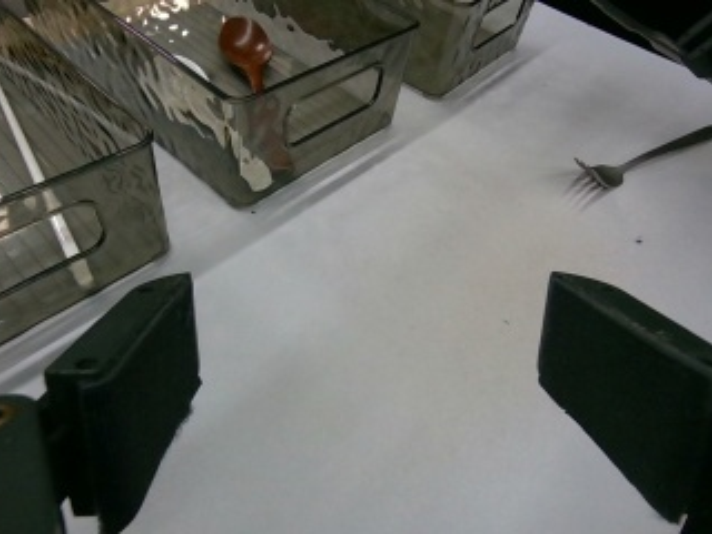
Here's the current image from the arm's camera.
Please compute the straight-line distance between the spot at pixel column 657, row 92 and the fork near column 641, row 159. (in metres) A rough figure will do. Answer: 0.12 metres.
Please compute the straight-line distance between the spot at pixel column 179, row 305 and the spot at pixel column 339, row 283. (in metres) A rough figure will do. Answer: 0.18 metres.
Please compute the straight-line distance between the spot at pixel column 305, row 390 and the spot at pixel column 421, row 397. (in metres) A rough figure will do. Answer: 0.06 metres.
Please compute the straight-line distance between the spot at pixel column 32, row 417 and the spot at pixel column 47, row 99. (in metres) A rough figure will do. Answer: 0.30 metres.
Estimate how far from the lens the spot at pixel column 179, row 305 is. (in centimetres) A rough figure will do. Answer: 9 centimetres.
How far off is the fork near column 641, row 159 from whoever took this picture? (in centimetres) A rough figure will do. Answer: 38 centimetres.
